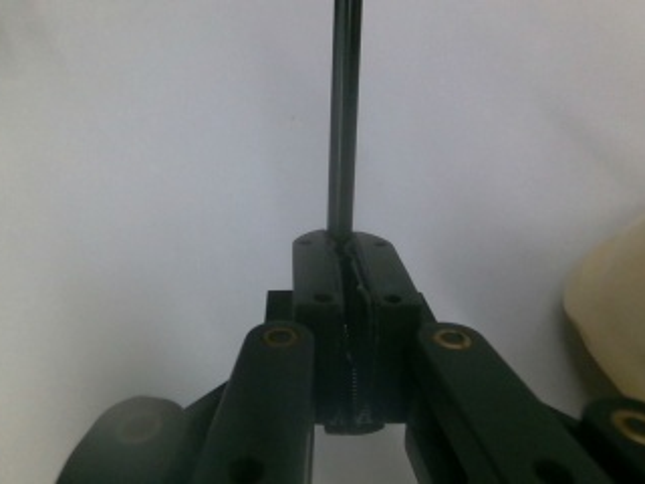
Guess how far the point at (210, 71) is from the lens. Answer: 20.4 centimetres or so.
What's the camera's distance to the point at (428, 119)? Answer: Depth: 18.2 centimetres.
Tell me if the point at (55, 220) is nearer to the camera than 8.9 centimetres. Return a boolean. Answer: false
